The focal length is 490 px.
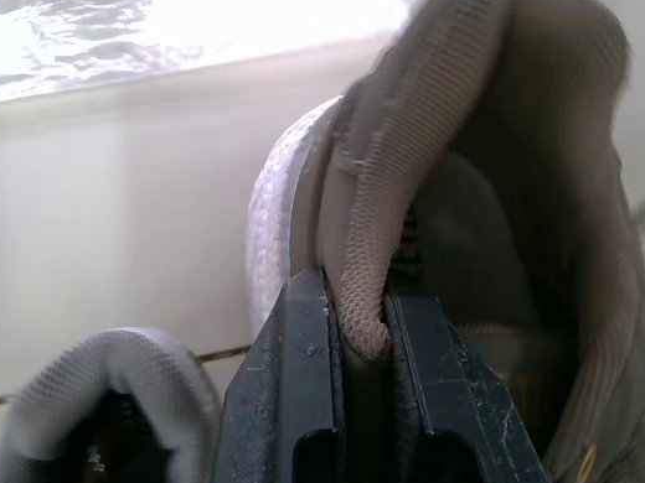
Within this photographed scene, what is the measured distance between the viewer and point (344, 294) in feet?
0.247

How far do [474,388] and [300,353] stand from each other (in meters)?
0.023

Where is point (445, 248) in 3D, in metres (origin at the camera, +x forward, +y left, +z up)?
(0.104, -0.026, -0.001)

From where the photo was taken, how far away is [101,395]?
0.110 metres

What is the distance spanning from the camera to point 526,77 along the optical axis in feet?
0.270

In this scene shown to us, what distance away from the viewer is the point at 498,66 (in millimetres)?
82

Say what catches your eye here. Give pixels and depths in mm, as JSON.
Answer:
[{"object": "taupe knit shoe", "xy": [496, 196], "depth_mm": 109}]

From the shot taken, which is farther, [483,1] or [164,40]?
[164,40]

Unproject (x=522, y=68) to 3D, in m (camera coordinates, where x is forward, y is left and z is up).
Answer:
(0.081, -0.033, 0.028)

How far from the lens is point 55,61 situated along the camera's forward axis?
0.198 meters

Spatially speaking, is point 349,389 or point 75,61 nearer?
point 349,389

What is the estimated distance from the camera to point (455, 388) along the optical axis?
0.063 metres

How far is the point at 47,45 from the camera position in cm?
20.1

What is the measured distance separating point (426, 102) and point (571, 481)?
0.070 m

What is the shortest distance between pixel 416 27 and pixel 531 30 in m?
0.018

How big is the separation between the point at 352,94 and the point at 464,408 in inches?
2.33

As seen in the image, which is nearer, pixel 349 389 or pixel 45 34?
pixel 349 389

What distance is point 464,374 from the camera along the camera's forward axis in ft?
0.215
